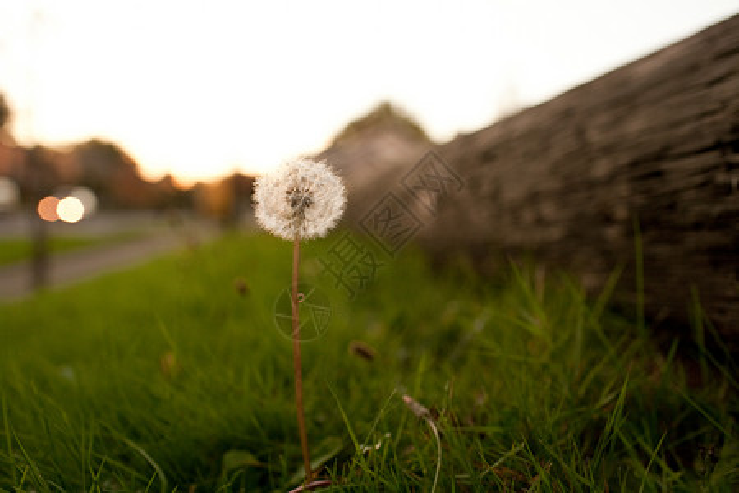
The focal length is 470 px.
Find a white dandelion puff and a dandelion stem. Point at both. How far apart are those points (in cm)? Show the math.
White dandelion puff: at (299, 199), depth ~ 21.6 cm
Dandelion stem: at (296, 355), depth ~ 19.9 cm
Offset across the image ~ 6.7 cm
Depth offset = 21.6 - 19.9 = 1.7 cm
Straight-line distance = sqrt(offset across the image**2 + depth offset**2) = sqrt(6.7**2 + 1.7**2) = 6.9 cm
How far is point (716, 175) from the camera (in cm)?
27.6
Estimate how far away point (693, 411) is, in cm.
26.2
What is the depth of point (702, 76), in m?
0.288
